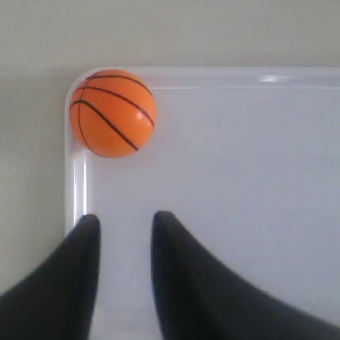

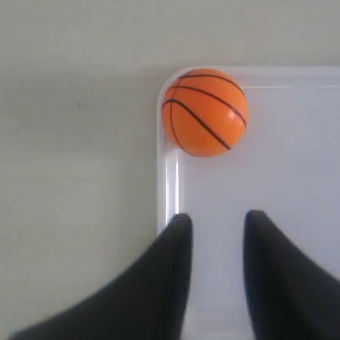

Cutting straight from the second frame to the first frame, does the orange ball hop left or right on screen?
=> left
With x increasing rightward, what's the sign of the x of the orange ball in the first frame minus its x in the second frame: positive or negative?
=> negative
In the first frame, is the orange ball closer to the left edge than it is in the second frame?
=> yes
